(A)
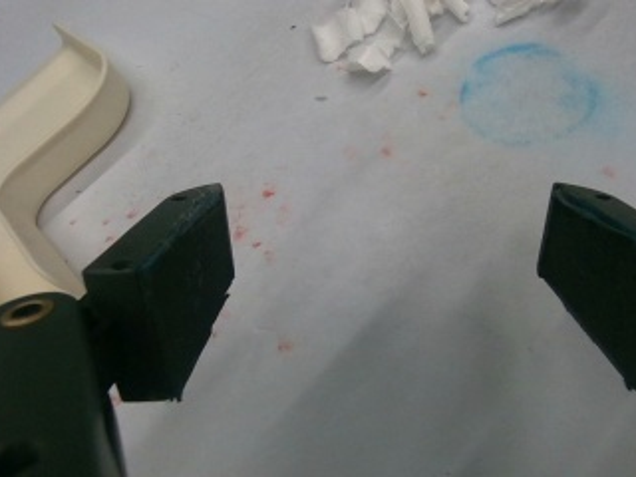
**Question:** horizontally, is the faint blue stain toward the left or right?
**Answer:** right

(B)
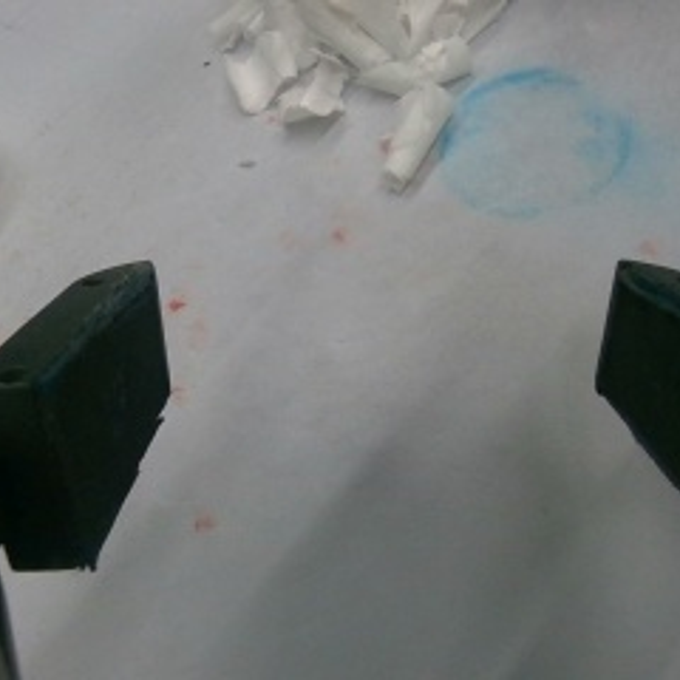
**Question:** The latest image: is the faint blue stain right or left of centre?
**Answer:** right

